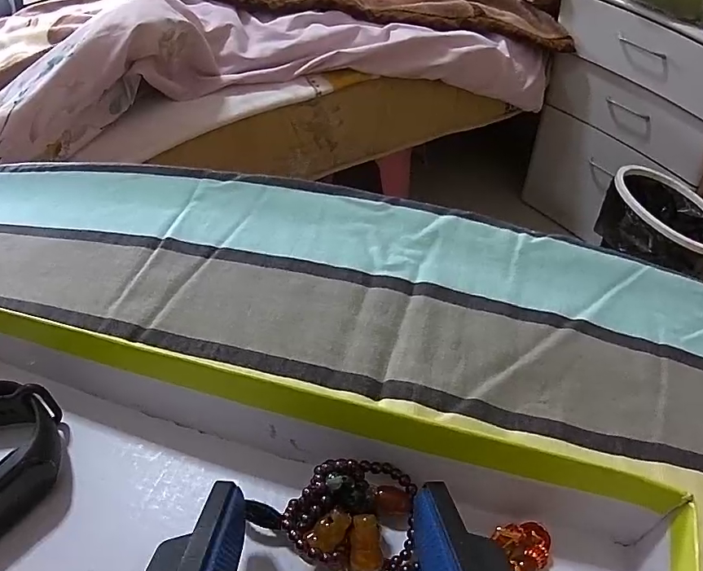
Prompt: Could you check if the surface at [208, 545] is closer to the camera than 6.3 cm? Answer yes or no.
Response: No

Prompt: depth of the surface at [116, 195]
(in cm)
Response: Roughly 24.8 cm

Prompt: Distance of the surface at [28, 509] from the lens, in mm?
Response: Roughly 122 mm

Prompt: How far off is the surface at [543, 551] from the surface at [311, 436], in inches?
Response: Roughly 2.9 in

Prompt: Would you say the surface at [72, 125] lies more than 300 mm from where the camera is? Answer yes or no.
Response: Yes

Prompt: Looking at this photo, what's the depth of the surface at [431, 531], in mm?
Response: Roughly 96 mm

